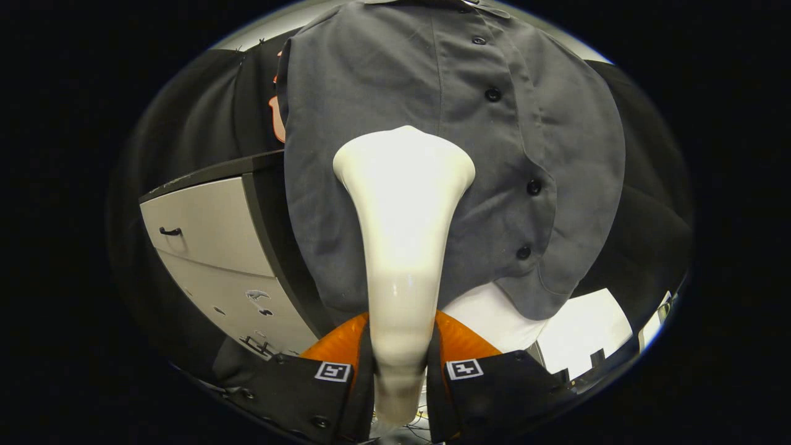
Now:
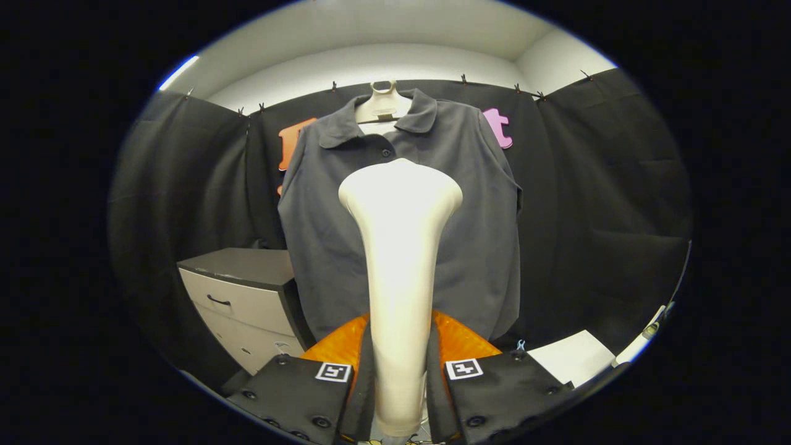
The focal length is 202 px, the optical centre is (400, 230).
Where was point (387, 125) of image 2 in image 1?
out of view
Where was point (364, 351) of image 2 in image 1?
on the gripper
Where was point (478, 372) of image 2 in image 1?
on the gripper
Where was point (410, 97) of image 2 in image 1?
out of view
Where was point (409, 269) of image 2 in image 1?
moved
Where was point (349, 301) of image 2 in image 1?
hidden
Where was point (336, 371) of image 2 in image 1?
on the gripper
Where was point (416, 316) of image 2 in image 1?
moved
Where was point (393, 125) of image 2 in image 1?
out of view
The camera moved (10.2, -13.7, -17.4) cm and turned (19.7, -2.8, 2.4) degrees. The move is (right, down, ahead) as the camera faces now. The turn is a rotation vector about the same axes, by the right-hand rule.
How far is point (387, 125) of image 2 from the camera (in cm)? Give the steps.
Same point in image 1: out of view, so can't triangulate
Depth by eye ~ 35.0 cm
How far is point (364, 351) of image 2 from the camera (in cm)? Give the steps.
Same point in image 1: it moves with the camera, so can't triangulate
Depth by eye ~ 8.6 cm
